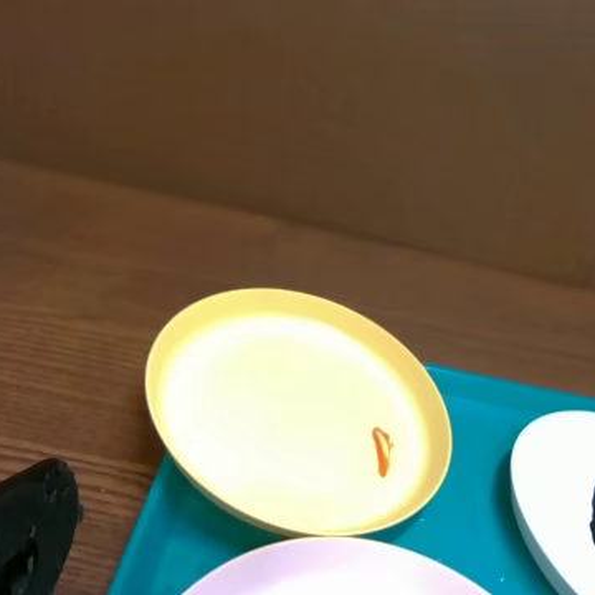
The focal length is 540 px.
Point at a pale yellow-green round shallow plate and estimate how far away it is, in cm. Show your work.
Position in the image: (298, 412)
Edges: (151, 412), (445, 412)
Span in pixels = 445 − 151 = 294 px
Actual span ≈ 17.7 cm
Distance from the camera = focal length × actual span ÷ span in pixels = 540 × 17.7 ÷ 294 = 32.5 cm
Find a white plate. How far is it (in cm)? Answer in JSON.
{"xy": [574, 443], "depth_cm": 36.3}
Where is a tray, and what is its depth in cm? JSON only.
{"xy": [189, 536], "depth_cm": 25.8}
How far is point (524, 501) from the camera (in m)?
0.31
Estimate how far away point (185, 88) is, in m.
0.55
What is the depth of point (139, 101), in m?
0.56
